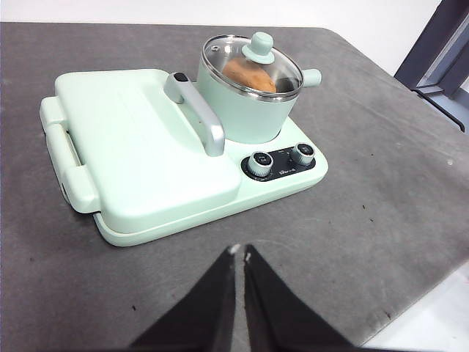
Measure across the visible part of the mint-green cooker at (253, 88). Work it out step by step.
Actual size ~ 15.6 cm
Endpoints: (203, 46), (286, 115)
Size in the image = sqrt((286 - 203)**2 + (115 - 46)**2) = 108 px
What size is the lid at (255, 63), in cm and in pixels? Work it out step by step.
Actual size ~ 15.1 cm
Endpoints: (203, 48), (302, 78)
Size in the image = sqrt((302 - 203)**2 + (78 - 48)**2) = 103 px
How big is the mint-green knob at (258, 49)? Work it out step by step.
Actual size ~ 4.4 cm
Endpoints: (258, 31), (258, 62)
Size in the image = 62 - 31 = 31 px
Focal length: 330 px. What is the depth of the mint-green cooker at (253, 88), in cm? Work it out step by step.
Distance = focal length * actual size / size in the image = 330 * 15.6 / 108 = 47.7 cm
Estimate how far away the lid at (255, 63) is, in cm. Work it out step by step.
Distance = focal length * actual size / size in the image = 330 * 15.1 / 103 = 48.4 cm
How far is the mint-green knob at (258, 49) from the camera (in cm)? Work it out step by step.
Distance = focal length * actual size / size in the image = 330 * 4.4 / 31 = 46.8 cm
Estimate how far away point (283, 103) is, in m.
0.464
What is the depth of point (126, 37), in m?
0.717
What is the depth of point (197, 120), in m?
0.450
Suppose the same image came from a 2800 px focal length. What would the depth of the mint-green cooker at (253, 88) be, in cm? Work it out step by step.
Distance = focal length * actual size / size in the image = 2800 * 15.6 / 108 = 404.4 cm
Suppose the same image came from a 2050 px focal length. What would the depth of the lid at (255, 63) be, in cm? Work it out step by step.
Distance = focal length * actual size / size in the image = 2050 * 15.1 / 103 = 300.5 cm
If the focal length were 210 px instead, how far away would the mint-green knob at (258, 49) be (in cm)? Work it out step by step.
Distance = focal length * actual size / size in the image = 210 * 4.4 / 31 = 29.8 cm
